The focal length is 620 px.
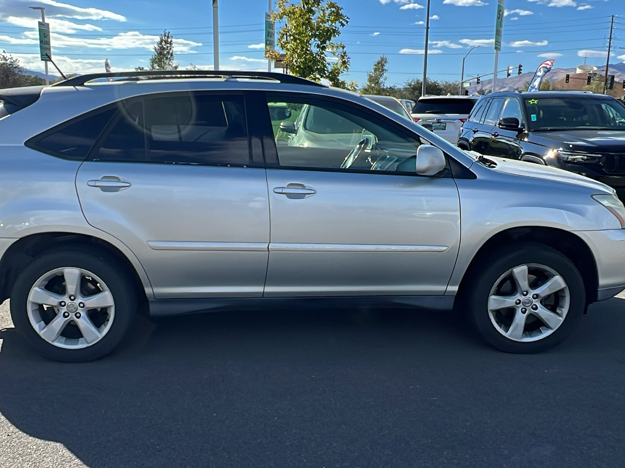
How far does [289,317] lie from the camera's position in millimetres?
4782

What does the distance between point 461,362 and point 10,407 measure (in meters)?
2.67

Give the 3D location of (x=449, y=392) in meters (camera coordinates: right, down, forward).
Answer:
(0.78, 0.91, 3.56)

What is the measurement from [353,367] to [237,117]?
1737 millimetres

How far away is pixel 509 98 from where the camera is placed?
954cm

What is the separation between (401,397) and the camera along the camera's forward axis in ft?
11.5

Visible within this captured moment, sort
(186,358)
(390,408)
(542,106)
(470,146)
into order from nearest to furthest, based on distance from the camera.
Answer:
(390,408) < (186,358) < (542,106) < (470,146)

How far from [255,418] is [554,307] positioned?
7.09 feet

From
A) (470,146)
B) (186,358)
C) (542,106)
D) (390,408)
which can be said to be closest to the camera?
(390,408)

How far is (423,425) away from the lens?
10.5ft

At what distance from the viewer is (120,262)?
12.6 feet

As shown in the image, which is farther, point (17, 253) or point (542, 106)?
point (542, 106)

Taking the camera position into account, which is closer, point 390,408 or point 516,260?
point 390,408

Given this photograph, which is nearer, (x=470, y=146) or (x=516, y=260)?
(x=516, y=260)

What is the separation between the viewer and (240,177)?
375 centimetres

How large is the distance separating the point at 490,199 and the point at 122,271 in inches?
92.3

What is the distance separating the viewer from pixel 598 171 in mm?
7339

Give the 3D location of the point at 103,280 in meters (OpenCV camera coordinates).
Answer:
(-1.27, 0.28, 3.71)

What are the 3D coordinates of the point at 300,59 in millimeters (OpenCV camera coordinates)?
(-393, -5536, 19575)

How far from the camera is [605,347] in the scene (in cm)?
430

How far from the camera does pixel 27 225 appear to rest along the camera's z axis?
3601 millimetres

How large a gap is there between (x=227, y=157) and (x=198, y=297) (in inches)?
35.5

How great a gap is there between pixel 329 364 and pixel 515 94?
6857 mm
